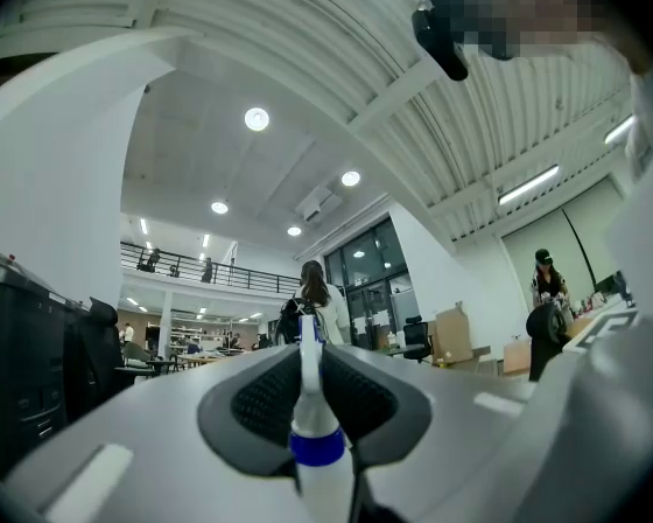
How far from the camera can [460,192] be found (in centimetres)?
218.3

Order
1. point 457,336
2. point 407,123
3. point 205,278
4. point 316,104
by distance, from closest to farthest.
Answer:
point 316,104
point 407,123
point 457,336
point 205,278

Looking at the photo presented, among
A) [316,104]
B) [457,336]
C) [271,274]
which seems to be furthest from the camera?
[271,274]

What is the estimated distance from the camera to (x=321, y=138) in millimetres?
1228

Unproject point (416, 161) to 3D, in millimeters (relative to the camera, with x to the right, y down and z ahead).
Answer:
(1051, -1140, 1763)

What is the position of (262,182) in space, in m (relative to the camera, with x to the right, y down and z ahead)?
(-1.990, -2.517, 5.088)

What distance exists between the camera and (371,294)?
567.6 cm

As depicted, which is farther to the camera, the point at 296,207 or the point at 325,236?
the point at 325,236

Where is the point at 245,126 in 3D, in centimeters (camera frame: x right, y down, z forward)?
(-196.4, -338.6, 348.1)

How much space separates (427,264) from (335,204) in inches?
138.03

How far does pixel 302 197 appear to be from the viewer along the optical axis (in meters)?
5.821

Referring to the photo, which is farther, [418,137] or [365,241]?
[365,241]

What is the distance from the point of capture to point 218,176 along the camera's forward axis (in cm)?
454.5

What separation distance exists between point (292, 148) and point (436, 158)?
3.851m

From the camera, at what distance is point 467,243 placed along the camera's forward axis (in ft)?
11.732

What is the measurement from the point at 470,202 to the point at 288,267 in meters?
6.774

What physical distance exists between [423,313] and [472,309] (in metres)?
1.138

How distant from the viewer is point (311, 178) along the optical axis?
5.152 m

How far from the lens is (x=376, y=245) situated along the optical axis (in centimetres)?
596.5

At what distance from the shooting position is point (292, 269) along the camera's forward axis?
7779 millimetres

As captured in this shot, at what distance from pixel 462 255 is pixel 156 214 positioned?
366.12 inches

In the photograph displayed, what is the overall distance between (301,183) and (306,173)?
1.408 feet

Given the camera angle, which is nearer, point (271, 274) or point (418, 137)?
point (418, 137)
